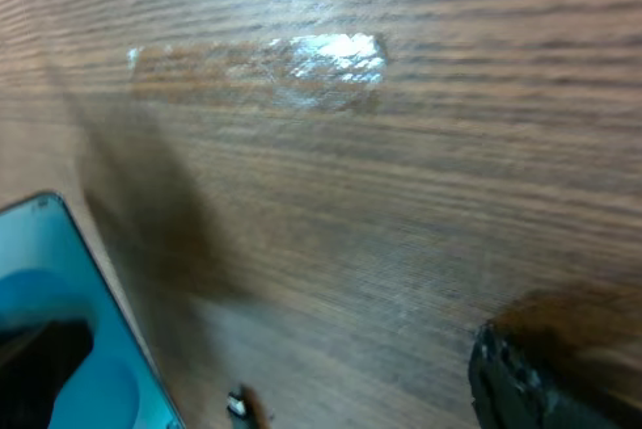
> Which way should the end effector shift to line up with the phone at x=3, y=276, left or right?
Left, no doubt.
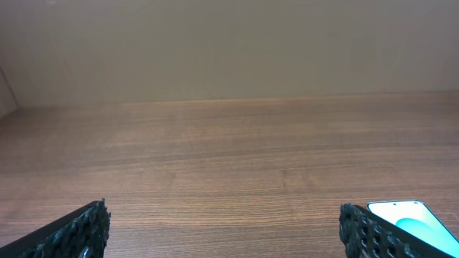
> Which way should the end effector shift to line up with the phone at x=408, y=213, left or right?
Right, no doubt.
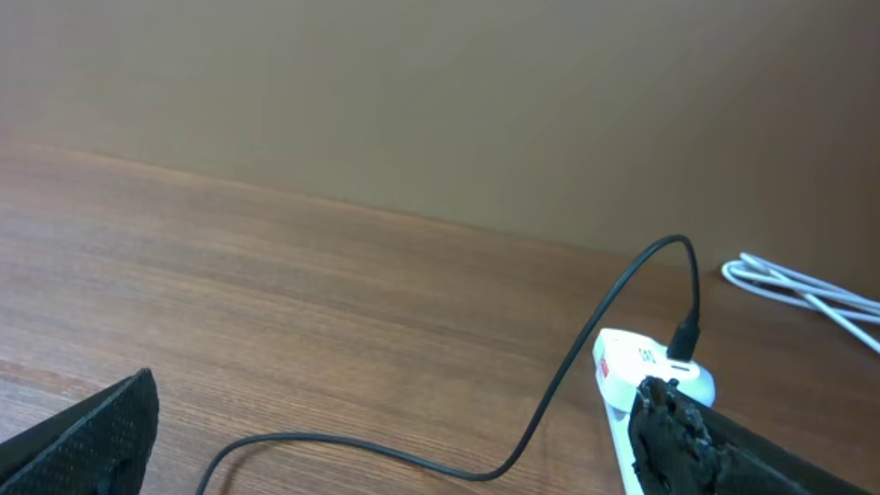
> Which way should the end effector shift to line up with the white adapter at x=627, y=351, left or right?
Right, no doubt.
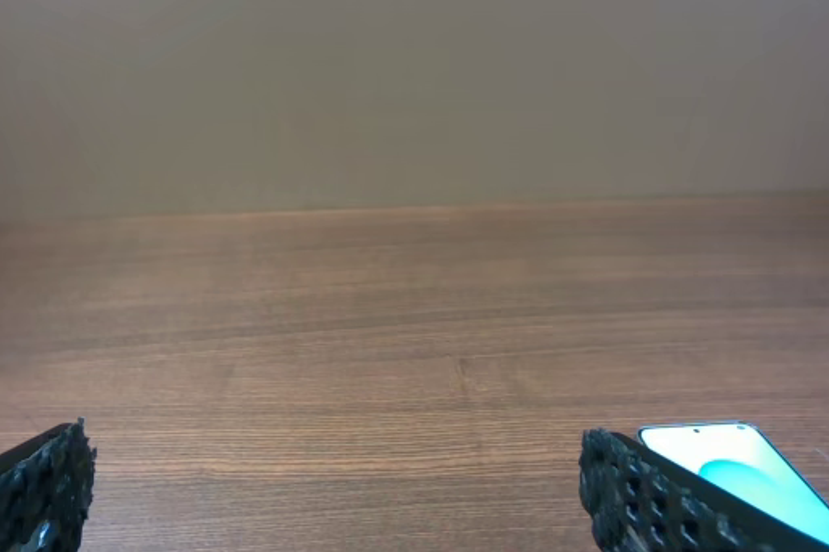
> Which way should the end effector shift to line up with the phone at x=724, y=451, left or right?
Right, no doubt.
